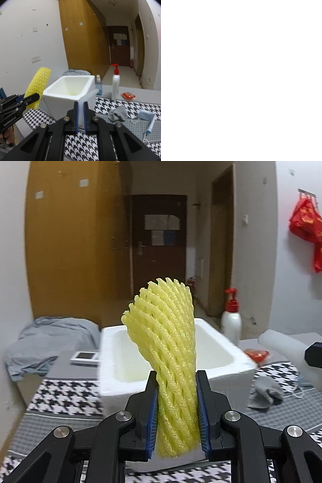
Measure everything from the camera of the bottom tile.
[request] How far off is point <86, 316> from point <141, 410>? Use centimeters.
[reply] About 147.5 centimeters.
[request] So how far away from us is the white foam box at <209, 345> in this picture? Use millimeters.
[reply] Around 297 millimeters.
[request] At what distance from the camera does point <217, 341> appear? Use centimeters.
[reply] Roughly 27.5 centimeters from the viewpoint.
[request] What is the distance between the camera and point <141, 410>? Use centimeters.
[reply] Somewhere near 8.7 centimeters.
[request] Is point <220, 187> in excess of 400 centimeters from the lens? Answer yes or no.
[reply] No.
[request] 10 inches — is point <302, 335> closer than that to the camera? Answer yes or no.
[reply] No.
